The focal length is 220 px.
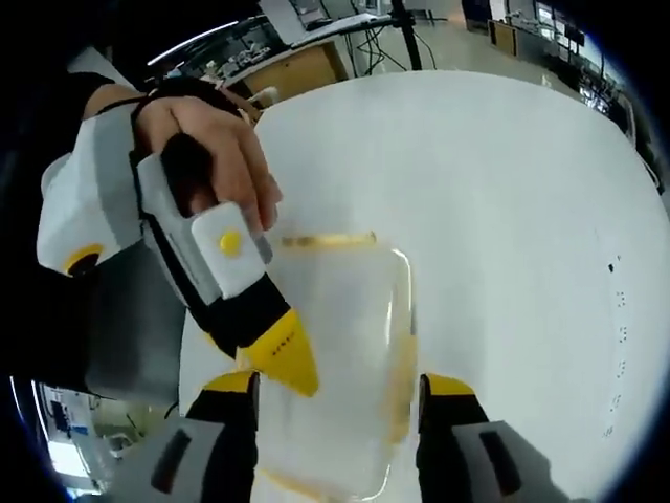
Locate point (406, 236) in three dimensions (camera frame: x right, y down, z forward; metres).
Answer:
(0.068, -0.032, 0.205)

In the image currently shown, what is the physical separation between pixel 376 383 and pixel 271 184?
0.548ft

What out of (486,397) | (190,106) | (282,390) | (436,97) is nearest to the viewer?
(190,106)

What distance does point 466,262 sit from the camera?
177mm

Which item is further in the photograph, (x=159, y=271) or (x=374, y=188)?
(x=159, y=271)

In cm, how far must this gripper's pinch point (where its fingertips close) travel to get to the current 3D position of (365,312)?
6.9

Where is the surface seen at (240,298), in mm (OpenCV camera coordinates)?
(-37, 11, 78)

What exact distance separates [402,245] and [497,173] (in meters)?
0.158

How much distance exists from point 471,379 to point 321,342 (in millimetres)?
139

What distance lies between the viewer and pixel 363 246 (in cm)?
21.6

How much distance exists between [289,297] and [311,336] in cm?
4.8

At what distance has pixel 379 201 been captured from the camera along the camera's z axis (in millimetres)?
228

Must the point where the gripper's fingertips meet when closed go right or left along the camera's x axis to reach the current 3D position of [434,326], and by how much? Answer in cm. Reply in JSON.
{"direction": "right", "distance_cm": 7.1}

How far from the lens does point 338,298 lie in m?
0.206

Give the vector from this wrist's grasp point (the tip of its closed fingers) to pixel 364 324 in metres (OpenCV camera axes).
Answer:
(0.013, -0.007, 0.062)

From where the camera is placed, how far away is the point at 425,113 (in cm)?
26.3

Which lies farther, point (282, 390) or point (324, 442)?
point (282, 390)

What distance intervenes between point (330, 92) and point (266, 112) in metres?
0.178

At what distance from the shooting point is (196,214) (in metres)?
0.065

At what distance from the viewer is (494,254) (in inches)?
6.66

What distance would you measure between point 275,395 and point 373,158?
295 millimetres

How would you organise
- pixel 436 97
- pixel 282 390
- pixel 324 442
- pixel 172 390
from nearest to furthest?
pixel 324 442
pixel 282 390
pixel 172 390
pixel 436 97

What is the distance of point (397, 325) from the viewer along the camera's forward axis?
18.0 centimetres

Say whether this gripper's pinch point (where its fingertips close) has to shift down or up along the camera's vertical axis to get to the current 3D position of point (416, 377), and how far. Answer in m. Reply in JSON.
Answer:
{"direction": "down", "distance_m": 0.034}

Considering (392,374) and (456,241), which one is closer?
(392,374)

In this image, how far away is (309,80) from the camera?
1133 millimetres

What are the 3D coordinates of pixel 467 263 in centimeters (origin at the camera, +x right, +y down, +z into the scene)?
(11.9, -0.5, 17.6)
